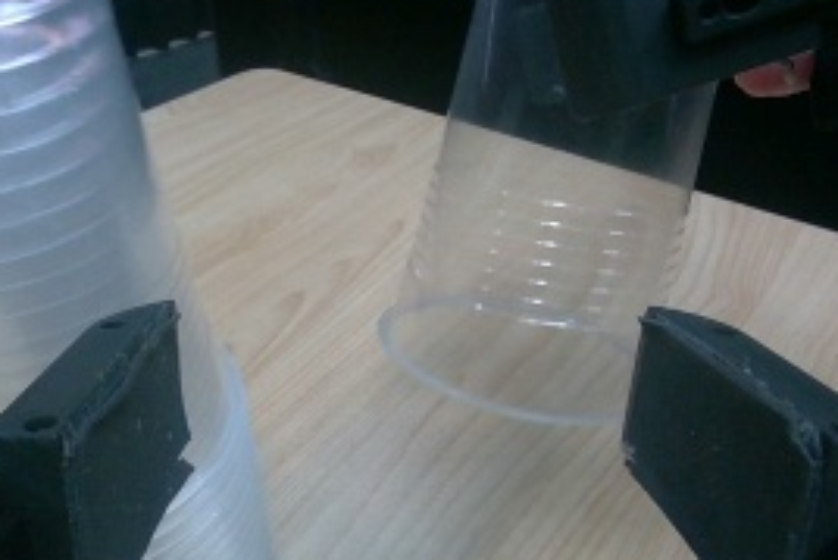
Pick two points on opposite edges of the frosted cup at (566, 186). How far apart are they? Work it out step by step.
Real span: about 5.1 cm
Opposite edges: (443, 150), (680, 219)
Span in the image = sqrt((680 - 443)^2 + (219 - 150)^2) = 247 px
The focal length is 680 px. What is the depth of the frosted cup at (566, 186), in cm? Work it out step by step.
Distance from the camera = focal length * real span / span in the image = 680 * 5.1 / 247 = 14.0 cm
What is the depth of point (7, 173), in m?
0.100
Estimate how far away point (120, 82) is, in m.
0.111
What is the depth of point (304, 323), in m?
0.321
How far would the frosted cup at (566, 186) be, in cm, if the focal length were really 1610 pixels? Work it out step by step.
Distance from the camera = focal length * real span / span in the image = 1610 * 5.1 / 247 = 33.2 cm
